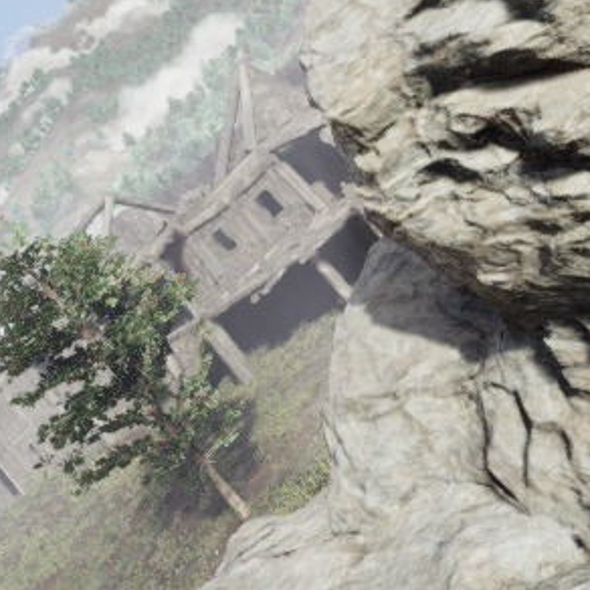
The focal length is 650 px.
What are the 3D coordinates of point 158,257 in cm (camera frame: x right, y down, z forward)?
(-475, -136, 2178)

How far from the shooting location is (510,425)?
6.77 meters

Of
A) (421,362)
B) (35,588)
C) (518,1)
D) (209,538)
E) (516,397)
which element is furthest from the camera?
(35,588)

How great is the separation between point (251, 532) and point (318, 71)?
23.5 ft

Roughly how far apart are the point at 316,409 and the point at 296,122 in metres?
12.1

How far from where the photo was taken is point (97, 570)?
59.2 feet

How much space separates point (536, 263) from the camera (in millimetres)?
5615

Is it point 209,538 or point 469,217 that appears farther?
point 209,538

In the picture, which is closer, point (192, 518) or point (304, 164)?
point (192, 518)

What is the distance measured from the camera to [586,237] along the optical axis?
5.12 meters

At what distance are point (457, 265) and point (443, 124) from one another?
1308 mm

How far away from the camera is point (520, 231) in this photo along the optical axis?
5534 mm

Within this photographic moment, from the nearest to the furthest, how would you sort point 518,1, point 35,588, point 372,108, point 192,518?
1. point 518,1
2. point 372,108
3. point 192,518
4. point 35,588

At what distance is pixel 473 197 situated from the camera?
19.1 feet

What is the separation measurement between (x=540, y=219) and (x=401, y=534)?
387cm

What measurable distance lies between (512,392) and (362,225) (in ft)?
54.7

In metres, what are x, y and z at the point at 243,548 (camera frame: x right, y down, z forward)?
(-0.83, 3.55, 9.90)

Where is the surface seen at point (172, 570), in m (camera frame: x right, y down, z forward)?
(-2.82, 5.95, 14.99)

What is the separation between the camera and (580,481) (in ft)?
20.0

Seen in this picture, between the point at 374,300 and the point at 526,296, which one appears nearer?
the point at 526,296

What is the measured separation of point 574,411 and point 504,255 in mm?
1529

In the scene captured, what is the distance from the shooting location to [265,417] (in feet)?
55.3

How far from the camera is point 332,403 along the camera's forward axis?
350 inches
